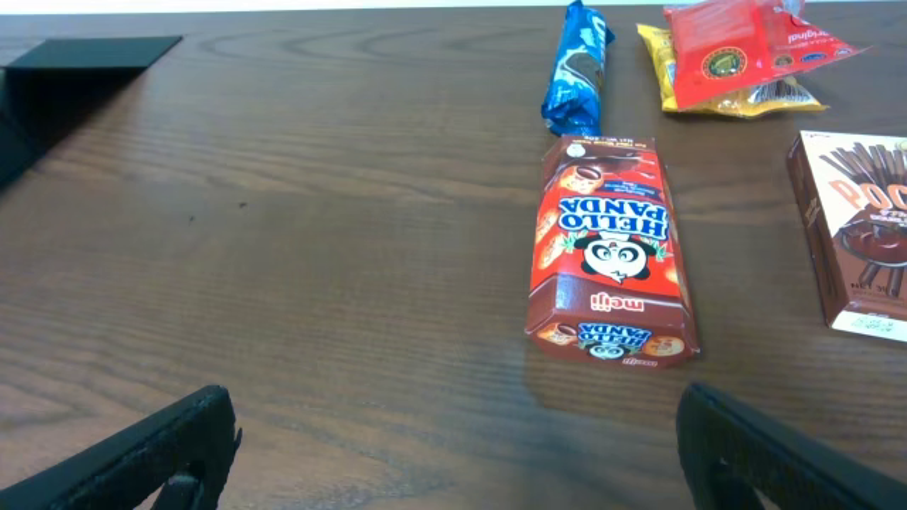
Distance the end effector must still advance to come level with the brown Pocky box near <858, 225> in inches?
6.2 inches
Distance the end effector must still advance to come level with the blue packet near <576, 85> in inches?
11.4 inches
Distance the end effector must still advance to come level with the red Hello Panda box near <610, 255> in inches?
5.3 inches
lateral offset of the brown Pocky box near <858, 225> from the gripper fingers in inches?
8.6 inches right
Is the blue packet near <576, 85> rightward of where the gripper currently is? Return a boolean.
True
How far is the red Hello Panda box near <610, 255> displaced sideways from the gripper fingers in inches?
3.1 inches right
